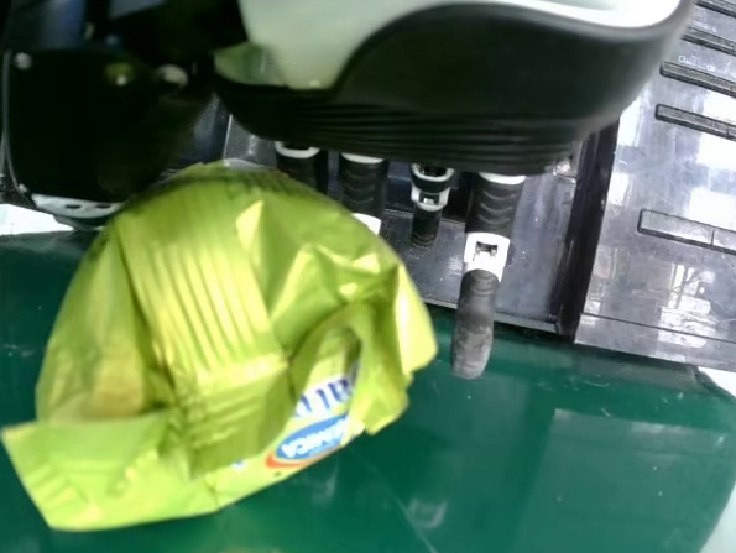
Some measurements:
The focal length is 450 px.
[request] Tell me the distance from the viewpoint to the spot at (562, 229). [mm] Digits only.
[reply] 186
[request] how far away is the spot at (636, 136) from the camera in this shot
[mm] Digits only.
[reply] 145
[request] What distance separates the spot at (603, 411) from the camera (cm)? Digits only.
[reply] 13.9
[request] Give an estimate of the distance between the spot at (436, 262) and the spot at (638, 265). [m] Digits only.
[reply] 0.088
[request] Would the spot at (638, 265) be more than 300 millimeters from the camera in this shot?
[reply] No
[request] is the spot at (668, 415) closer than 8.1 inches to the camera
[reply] Yes
